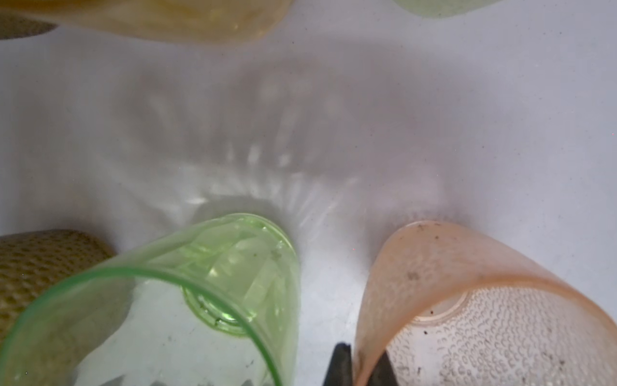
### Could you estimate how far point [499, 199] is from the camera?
Looks like 13.8 centimetres.

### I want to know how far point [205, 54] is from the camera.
About 14.6 centimetres.

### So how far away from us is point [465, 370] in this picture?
Roughly 12.6 centimetres from the viewpoint.

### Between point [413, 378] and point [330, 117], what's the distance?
approx 10.8 centimetres

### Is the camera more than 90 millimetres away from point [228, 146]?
yes

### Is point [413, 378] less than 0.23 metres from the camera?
yes

